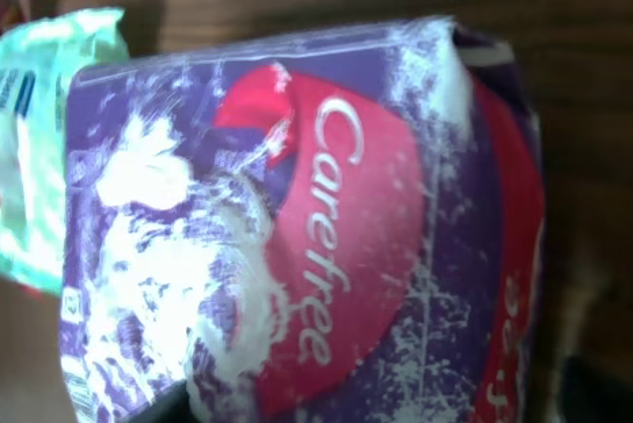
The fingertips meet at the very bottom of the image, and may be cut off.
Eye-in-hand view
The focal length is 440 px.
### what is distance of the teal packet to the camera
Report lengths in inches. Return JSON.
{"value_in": 6.8}

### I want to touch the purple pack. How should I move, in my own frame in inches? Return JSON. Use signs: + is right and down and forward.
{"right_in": -0.4, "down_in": -2.0, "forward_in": -0.3}

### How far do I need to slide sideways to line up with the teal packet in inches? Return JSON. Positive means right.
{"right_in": -5.4}

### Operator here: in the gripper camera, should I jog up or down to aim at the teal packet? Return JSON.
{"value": "up"}

